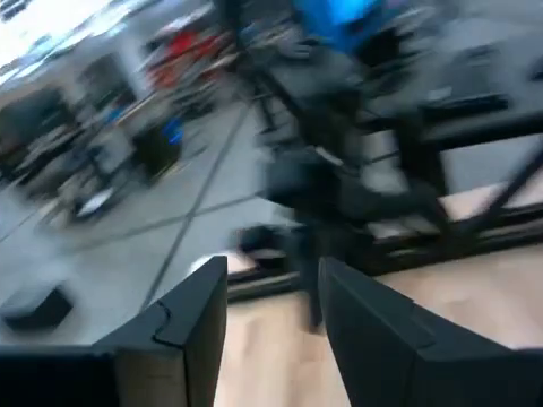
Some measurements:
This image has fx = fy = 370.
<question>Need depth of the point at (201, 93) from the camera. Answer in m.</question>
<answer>4.852</answer>
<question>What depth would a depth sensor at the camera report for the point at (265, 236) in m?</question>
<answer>0.356</answer>
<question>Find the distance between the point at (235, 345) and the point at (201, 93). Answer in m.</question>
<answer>4.661</answer>
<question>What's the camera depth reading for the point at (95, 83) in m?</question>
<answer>4.226</answer>
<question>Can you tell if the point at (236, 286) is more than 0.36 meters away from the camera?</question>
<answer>Yes</answer>
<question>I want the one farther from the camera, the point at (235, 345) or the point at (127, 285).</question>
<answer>point at (127, 285)</answer>
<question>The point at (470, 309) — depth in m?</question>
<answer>0.516</answer>
